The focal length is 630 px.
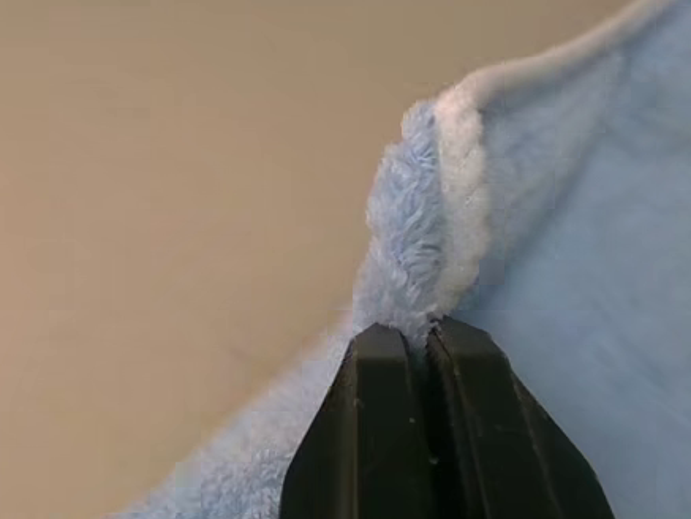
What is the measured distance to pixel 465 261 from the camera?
0.099m

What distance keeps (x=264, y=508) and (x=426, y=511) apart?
0.038 m

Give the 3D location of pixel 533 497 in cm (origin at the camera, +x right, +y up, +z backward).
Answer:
(1.9, -2.4, -6.1)

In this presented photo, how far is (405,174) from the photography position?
0.097 metres

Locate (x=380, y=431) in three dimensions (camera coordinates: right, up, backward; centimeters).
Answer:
(0.4, -1.9, -6.8)

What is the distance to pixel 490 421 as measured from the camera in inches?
2.71

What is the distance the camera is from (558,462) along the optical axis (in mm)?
66

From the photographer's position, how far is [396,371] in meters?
0.077

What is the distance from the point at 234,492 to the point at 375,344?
3.1cm

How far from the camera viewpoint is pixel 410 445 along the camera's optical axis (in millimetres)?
66

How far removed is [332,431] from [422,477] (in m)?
0.012

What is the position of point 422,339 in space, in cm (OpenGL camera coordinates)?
(1.1, -1.1, -8.7)

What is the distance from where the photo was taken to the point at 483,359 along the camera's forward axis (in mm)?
78

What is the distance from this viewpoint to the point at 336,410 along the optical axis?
0.074 metres

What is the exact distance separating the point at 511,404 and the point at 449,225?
0.033 meters

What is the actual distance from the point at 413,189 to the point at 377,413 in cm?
3.9

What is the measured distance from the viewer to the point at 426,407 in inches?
3.32
